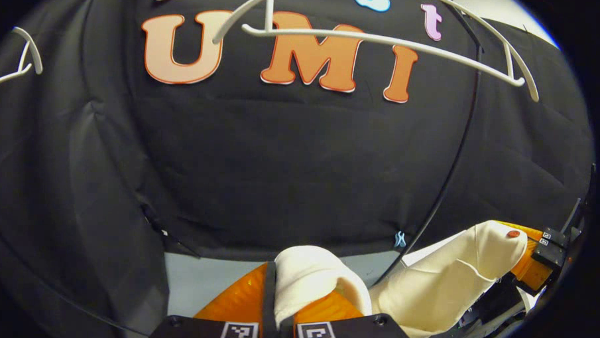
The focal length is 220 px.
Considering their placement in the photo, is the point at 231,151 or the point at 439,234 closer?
the point at 231,151

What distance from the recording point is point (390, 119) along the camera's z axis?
0.725m

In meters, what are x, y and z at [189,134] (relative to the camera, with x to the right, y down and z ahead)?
(-0.375, -0.136, 0.649)

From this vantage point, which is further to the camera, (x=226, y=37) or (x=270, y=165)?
(x=270, y=165)

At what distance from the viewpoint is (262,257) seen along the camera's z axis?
1.077 meters

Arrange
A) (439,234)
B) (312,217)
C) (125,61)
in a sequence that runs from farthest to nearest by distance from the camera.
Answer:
(439,234) → (312,217) → (125,61)

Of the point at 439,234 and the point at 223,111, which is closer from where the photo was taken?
the point at 223,111

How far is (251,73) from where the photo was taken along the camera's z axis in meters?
0.583

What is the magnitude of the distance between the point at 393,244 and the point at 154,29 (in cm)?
169.2

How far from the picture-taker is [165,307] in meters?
0.734

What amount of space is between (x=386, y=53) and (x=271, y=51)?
0.406 m

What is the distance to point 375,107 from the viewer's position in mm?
694

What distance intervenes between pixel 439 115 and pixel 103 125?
138.2 centimetres

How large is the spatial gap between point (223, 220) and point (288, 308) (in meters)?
0.865

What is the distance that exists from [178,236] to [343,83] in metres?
1.064

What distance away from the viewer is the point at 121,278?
521 mm

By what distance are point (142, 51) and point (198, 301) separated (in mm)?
1314

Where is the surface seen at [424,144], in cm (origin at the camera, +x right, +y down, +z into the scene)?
(54.8, -11.9, 80.7)

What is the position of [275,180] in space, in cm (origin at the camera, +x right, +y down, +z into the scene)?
(-9.1, 5.1, 78.9)

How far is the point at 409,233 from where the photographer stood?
113.3 centimetres

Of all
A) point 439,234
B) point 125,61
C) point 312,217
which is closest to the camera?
point 125,61

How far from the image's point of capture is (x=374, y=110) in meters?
0.698

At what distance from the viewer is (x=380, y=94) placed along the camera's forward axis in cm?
67.4
